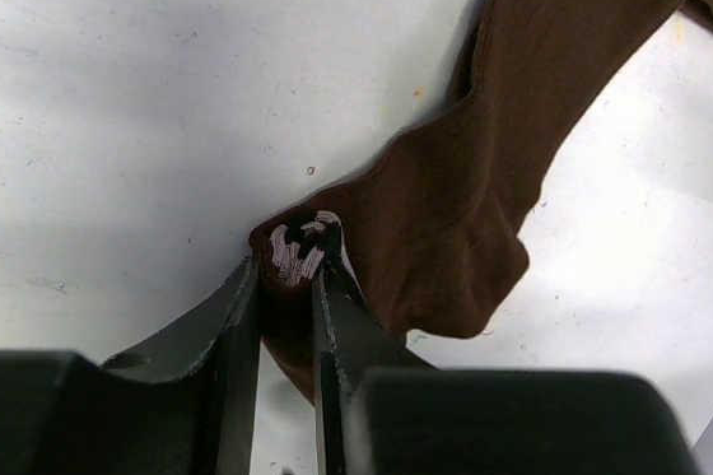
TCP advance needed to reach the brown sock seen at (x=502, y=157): 0.053m
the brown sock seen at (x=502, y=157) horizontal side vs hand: right
